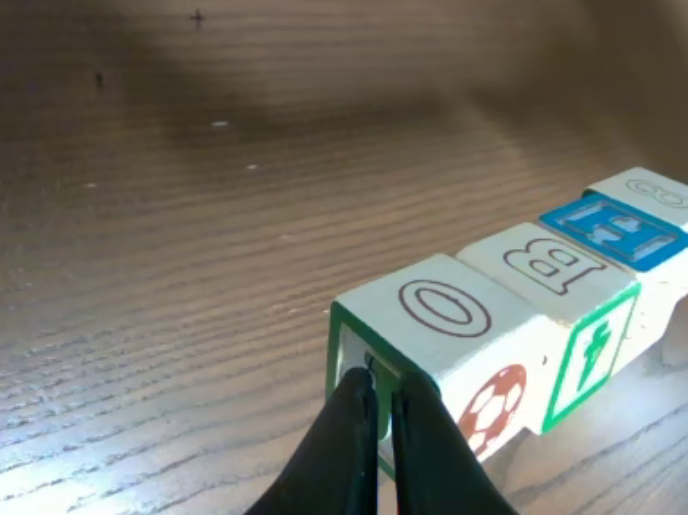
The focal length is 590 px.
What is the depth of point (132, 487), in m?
0.170
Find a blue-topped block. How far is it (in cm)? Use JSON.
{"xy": [600, 221], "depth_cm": 14.0}
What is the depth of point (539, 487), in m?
0.271
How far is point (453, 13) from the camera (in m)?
0.260
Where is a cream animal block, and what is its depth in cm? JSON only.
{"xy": [432, 320], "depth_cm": 9.9}
